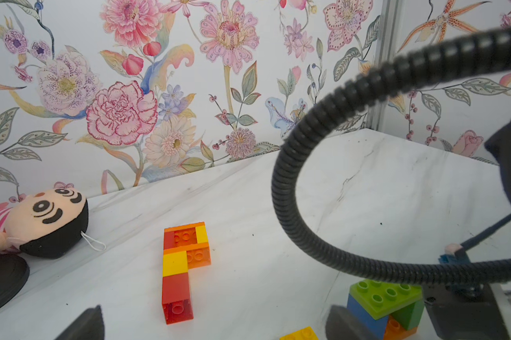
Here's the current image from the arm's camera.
Would a person facing the camera see the lime green lego brick seen at [383, 298] to the right of the red lego brick seen at [176, 288]? Format: JSON
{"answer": "no"}
If the red lego brick seen at [176, 288] stays put and the lime green lego brick seen at [383, 298] is nudged so they separate, which way is the lime green lego brick seen at [383, 298] nudged, right or left, as the camera sees it? Format: JSON
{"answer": "right"}
